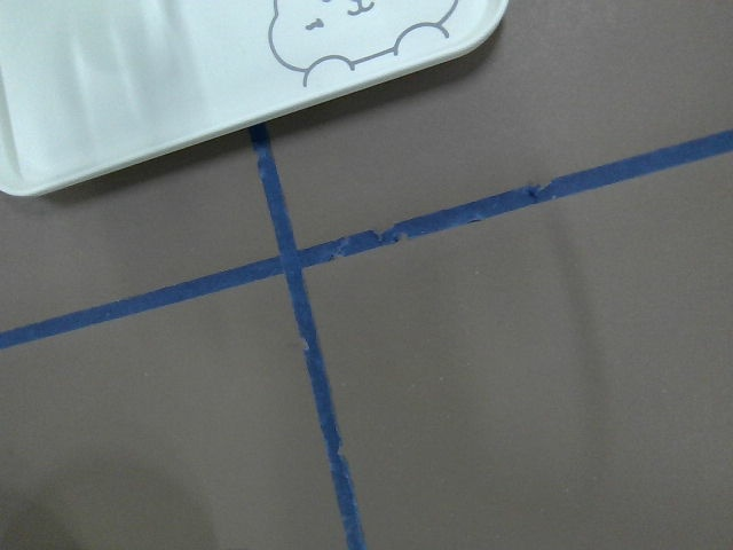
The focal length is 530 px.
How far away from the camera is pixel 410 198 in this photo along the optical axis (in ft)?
0.90

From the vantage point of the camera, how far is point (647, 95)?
9.92 inches

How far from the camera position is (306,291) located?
28.4cm

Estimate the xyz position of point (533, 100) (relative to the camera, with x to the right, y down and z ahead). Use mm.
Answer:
(82, -86, 262)

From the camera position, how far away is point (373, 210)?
10.90 inches

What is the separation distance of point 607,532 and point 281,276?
0.676 ft

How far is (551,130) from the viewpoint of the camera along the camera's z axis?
0.26 m

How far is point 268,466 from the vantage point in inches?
11.30

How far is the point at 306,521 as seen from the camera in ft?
0.93

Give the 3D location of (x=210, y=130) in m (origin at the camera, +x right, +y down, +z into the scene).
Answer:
(-0.085, -0.077, 0.286)

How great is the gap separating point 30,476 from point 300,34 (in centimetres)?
30.1

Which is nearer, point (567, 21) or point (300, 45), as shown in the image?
point (567, 21)

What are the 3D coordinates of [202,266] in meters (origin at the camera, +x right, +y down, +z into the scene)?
(-0.092, -0.004, 0.295)

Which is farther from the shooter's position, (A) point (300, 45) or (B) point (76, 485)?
(B) point (76, 485)

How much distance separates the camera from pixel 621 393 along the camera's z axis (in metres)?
0.25

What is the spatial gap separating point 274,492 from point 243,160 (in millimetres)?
181

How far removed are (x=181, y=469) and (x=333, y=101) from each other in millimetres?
219

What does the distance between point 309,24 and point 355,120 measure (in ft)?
0.19

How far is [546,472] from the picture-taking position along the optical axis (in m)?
0.26

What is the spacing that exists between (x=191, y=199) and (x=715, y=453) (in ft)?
0.96
